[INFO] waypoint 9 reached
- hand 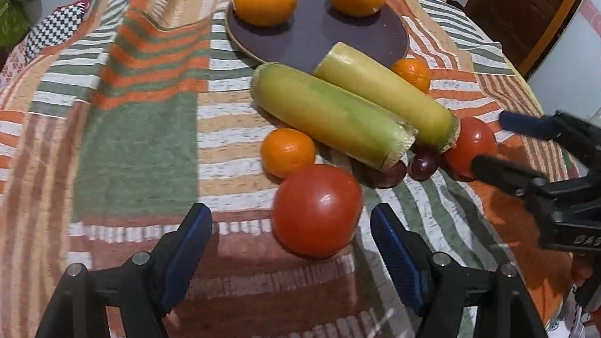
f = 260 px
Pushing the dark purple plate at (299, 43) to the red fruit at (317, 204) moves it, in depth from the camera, closer
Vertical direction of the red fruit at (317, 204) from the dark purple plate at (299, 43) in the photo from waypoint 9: down
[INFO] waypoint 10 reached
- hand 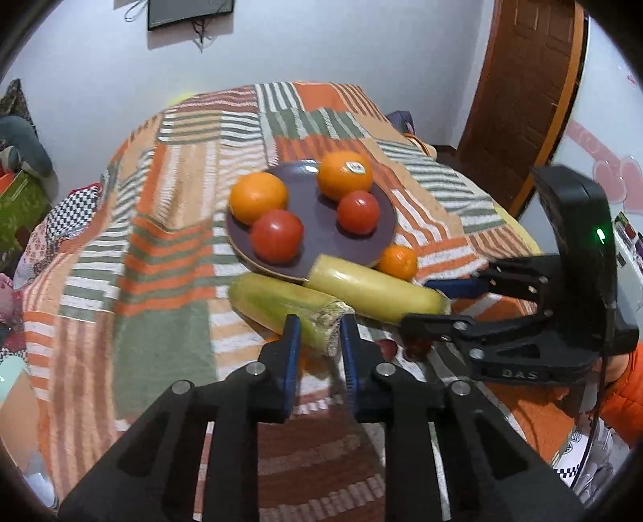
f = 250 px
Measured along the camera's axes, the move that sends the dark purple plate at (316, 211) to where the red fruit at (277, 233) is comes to 3.1 cm left, 3.5 cm down and 8.2 cm back.
